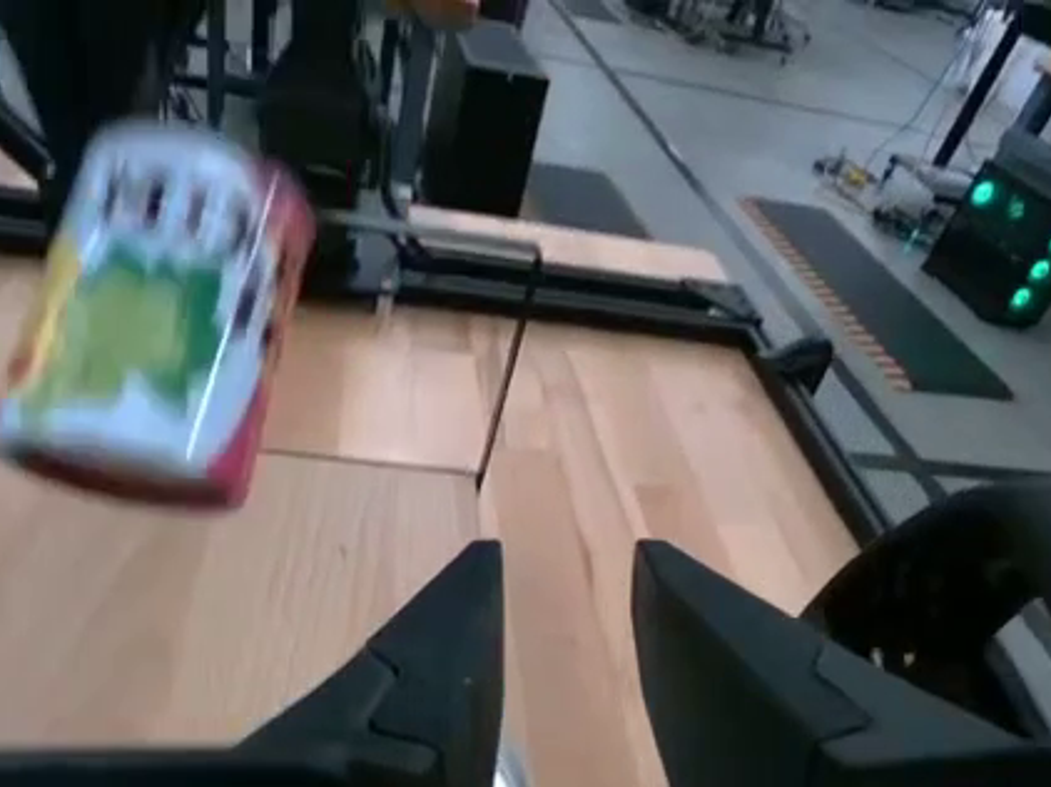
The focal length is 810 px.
Operator: What is the true length of the can at column 133, row 409, not its size in pixels?
(A) 94 mm
(B) 54 mm
Robot: (A)
